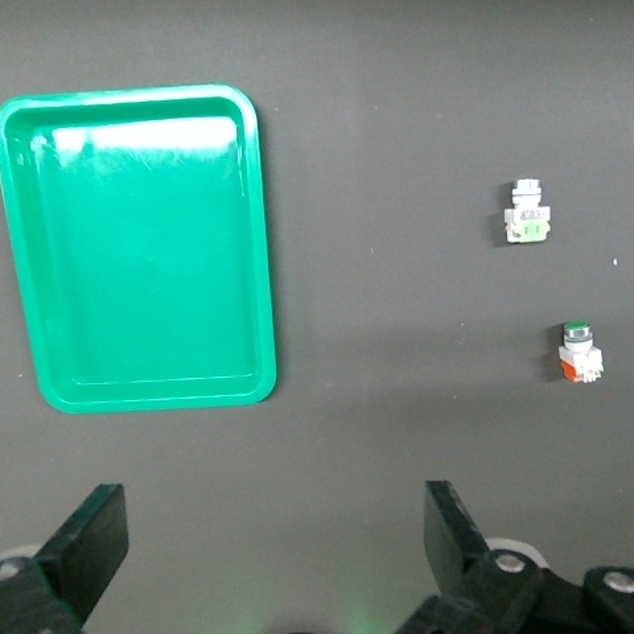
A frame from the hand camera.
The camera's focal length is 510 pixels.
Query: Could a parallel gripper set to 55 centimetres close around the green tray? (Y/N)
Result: Y.
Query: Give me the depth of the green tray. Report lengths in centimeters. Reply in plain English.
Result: 54.4 centimetres or so.
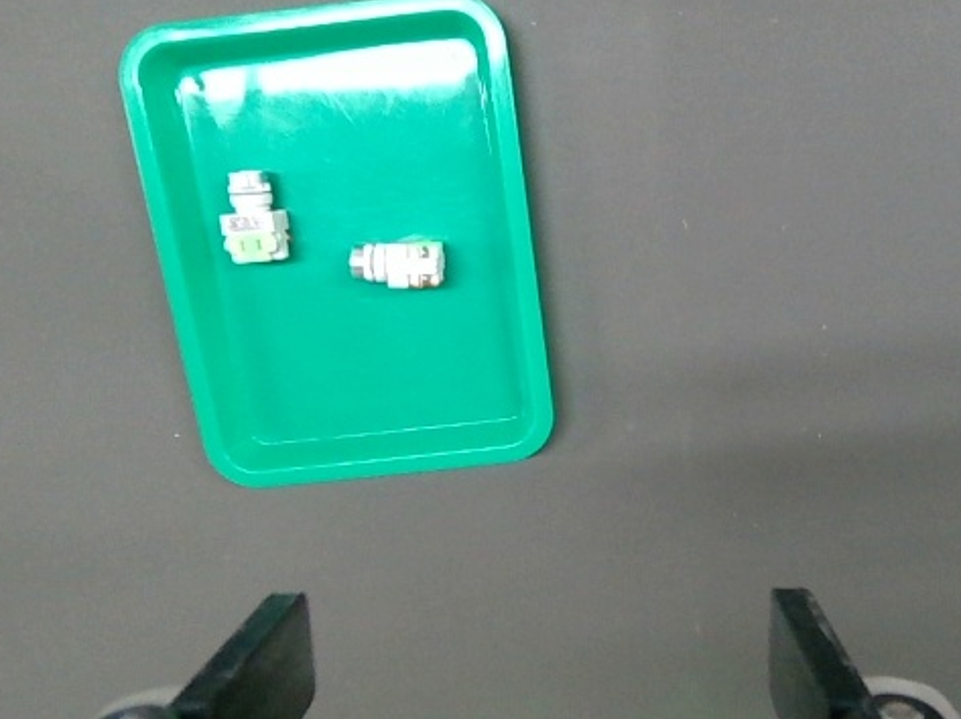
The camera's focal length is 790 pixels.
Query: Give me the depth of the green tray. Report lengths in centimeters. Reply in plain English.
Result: 56.1 centimetres or so.
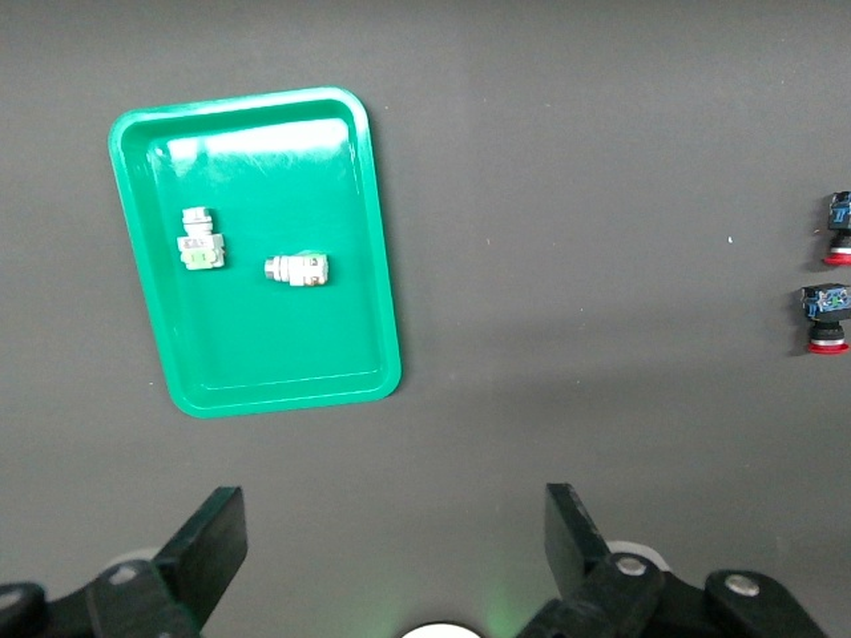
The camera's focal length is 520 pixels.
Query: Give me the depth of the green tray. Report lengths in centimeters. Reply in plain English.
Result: 54.8 centimetres or so.
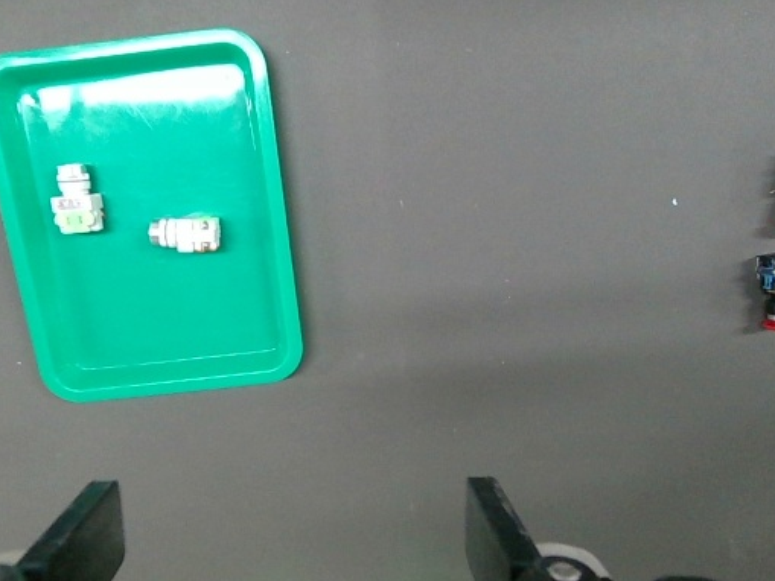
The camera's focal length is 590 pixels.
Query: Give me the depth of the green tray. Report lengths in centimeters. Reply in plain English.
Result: 55.8 centimetres or so.
